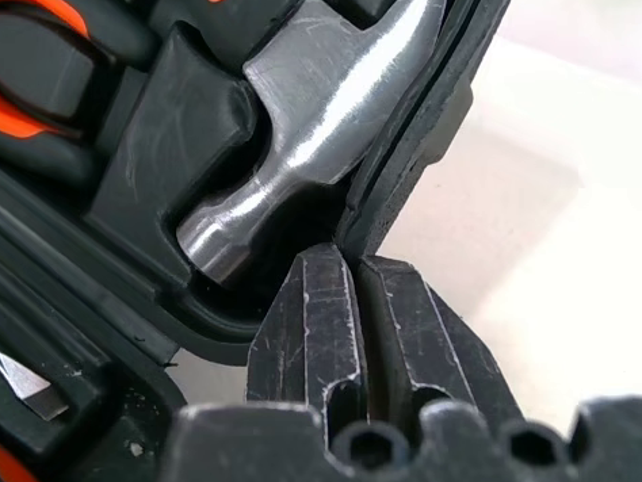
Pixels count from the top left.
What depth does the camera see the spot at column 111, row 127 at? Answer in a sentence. From where the picture was taken, the spot at column 111, row 127 is about 12.8 cm away.
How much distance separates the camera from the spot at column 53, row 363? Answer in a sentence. The distance from the camera to the spot at column 53, row 363 comes out to 10.6 cm.
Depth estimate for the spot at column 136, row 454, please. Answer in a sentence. The spot at column 136, row 454 is at a depth of 10.4 cm.
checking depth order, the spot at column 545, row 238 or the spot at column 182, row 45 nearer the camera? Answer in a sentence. Out of the spot at column 545, row 238 and the spot at column 182, row 45, closest to the camera is the spot at column 182, row 45.
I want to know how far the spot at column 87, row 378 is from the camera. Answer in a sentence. The image puts the spot at column 87, row 378 at a depth of 10.6 cm.
